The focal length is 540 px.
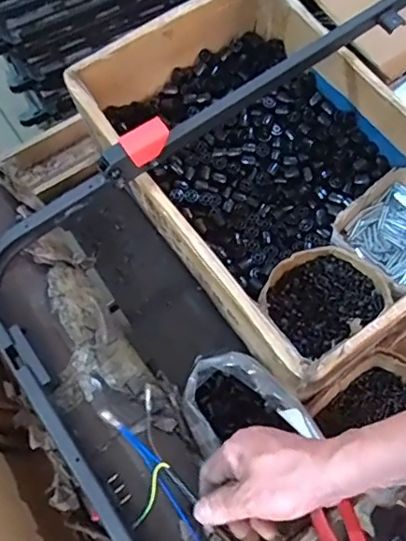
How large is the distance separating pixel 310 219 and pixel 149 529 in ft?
1.53

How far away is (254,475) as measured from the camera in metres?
0.47

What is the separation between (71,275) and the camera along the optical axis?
0.63 m

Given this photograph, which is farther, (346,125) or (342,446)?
(346,125)

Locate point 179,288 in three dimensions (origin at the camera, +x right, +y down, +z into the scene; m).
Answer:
(-0.033, 0.026, 0.824)

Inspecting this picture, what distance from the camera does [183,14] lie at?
77.2 cm

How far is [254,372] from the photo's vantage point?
660 mm

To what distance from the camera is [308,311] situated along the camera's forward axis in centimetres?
72.4

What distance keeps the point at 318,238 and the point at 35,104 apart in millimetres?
1115

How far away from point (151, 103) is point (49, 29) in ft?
2.68

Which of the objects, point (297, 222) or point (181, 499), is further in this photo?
point (297, 222)

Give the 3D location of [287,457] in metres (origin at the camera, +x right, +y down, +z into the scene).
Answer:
(0.070, 0.153, 0.453)

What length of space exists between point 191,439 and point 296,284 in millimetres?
246

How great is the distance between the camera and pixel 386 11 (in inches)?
27.19

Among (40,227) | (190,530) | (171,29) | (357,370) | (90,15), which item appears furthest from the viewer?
(90,15)

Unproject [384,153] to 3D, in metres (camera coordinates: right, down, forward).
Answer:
(0.276, -0.178, 0.790)

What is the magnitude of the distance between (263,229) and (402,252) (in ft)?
0.68

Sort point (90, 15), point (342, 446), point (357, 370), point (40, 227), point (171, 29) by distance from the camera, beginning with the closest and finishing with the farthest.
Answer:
point (342, 446) → point (40, 227) → point (357, 370) → point (171, 29) → point (90, 15)

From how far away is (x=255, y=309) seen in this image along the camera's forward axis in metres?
0.60

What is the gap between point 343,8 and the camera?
92.8 centimetres

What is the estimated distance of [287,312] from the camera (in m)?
0.73

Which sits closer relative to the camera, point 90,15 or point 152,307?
point 152,307
